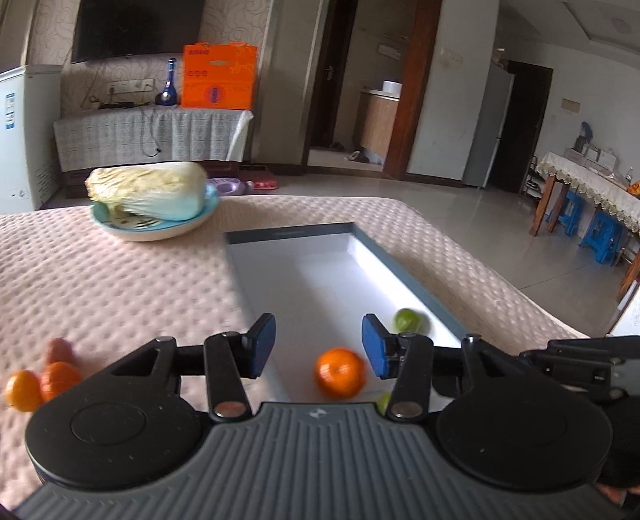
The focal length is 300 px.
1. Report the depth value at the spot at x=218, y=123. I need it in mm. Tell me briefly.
Around 1481 millimeters.
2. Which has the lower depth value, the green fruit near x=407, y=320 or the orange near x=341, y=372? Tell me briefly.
The orange is closer.
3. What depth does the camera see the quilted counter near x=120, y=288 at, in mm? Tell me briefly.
It's about 269 millimeters away.
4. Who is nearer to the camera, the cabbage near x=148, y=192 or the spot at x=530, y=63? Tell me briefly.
the cabbage near x=148, y=192
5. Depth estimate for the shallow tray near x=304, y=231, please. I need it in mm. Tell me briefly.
Roughly 368 millimeters.
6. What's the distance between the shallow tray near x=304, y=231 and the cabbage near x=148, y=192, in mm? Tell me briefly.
Just about 221 millimeters.
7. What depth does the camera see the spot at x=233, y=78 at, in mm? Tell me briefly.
I'd say 1374 millimeters.
